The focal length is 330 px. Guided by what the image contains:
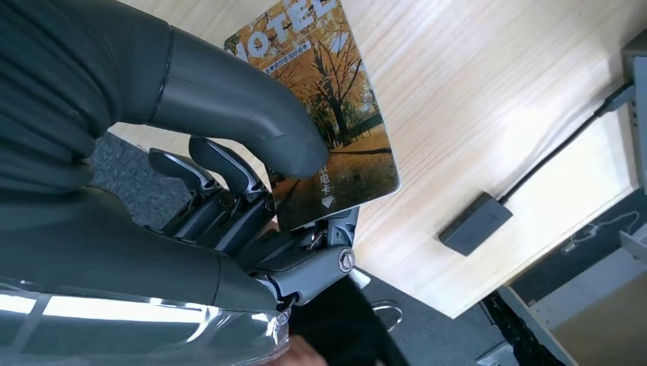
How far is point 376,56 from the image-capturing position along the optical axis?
0.771 feet

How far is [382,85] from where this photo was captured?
24.7 centimetres

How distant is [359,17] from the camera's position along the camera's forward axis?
0.217m

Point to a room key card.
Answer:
[323,123]

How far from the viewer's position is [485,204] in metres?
0.337
